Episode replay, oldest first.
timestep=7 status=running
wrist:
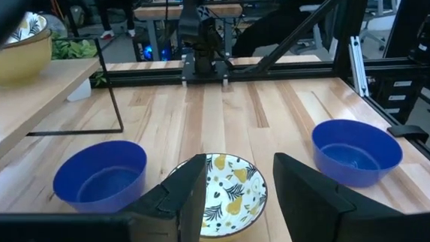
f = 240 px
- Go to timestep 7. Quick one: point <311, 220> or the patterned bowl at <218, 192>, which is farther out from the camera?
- The patterned bowl at <218, 192>
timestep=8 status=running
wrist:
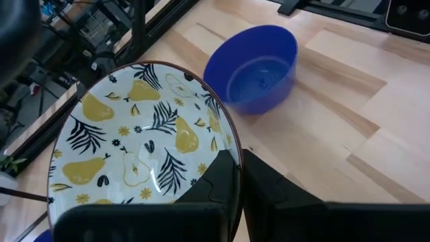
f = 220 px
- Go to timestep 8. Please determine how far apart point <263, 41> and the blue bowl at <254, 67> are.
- 3.8 centimetres
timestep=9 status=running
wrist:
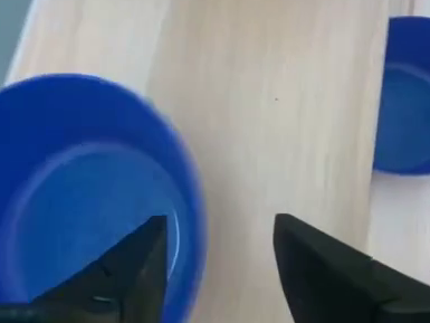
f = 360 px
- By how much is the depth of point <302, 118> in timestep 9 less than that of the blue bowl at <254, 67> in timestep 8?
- 15.1 centimetres
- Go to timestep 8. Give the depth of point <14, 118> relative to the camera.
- 337.3 centimetres
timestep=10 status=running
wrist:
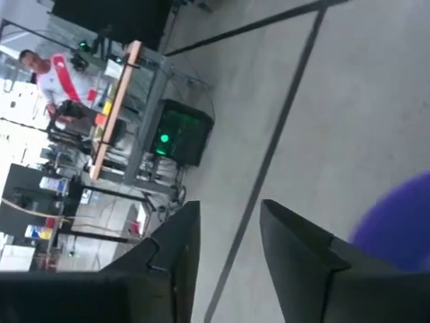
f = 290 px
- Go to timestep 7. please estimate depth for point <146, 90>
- 64.7 centimetres
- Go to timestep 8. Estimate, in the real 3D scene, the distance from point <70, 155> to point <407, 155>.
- 26.3 centimetres
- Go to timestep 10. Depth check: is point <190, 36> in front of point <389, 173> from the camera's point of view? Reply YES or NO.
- NO
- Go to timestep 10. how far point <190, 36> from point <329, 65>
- 199.7 centimetres
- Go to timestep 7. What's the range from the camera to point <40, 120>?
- 27.5 centimetres
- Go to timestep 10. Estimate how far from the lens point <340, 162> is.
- 122.0 centimetres
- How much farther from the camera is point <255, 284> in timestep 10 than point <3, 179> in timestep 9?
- 124.9 centimetres
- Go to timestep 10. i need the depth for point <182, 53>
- 289.4 centimetres
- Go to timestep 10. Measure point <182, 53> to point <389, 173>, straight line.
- 235.8 centimetres
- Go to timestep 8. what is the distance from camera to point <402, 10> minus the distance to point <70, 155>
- 6.4 centimetres
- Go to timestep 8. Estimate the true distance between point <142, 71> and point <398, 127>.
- 22.1 centimetres
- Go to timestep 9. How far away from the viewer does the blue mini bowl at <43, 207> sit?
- 15.7 centimetres
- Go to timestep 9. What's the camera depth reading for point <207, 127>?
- 17.5 centimetres
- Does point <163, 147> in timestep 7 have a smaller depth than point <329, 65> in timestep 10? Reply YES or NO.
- YES
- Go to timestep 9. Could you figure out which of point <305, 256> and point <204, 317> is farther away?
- Point <204, 317>
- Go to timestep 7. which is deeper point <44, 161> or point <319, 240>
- Point <44, 161>
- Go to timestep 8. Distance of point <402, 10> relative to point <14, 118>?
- 460.8 centimetres
